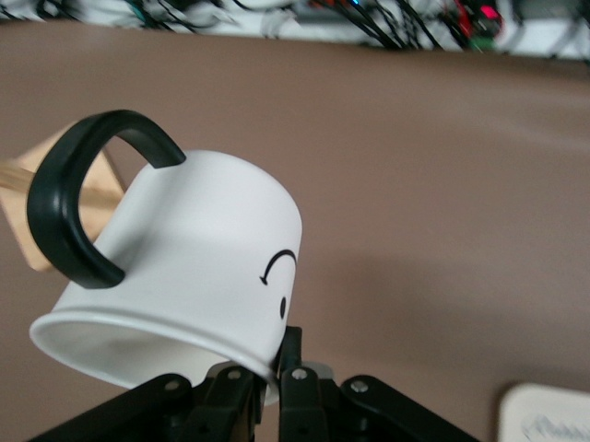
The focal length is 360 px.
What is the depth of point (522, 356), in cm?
41.6
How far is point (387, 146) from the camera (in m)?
0.47
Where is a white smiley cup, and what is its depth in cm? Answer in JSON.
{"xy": [181, 287], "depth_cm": 12.1}
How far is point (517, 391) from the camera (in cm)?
40.7
